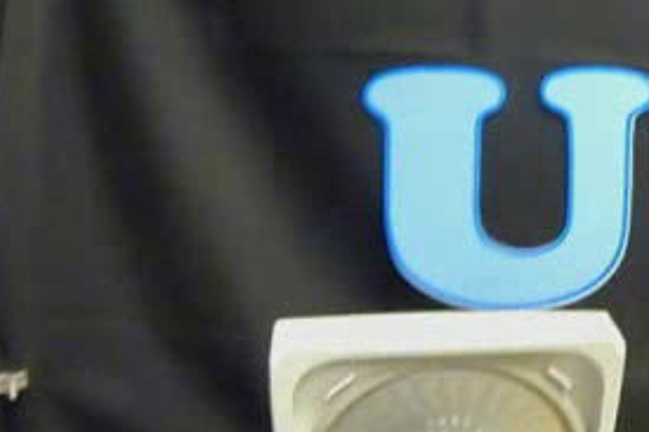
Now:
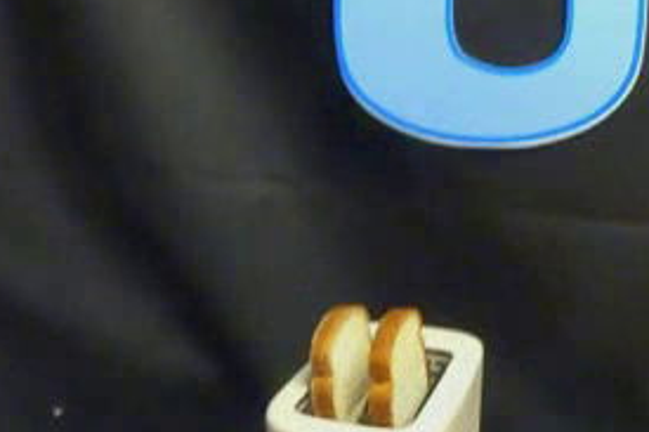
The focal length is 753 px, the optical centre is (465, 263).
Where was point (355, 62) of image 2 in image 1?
[403, 247]
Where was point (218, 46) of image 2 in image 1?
[290, 223]
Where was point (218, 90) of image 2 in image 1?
[291, 260]
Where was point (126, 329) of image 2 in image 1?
out of view
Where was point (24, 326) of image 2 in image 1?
out of view
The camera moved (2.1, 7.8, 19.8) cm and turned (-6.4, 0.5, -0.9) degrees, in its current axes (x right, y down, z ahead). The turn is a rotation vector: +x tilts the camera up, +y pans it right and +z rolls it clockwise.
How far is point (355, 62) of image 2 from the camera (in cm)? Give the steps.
Same point in image 1: (403, 247)
Lens distortion: too large to triangulate
Estimated depth: about 64.3 cm
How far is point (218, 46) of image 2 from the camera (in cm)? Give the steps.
Same point in image 1: (290, 223)
Lens distortion: too large to triangulate
Estimated depth: about 65.5 cm
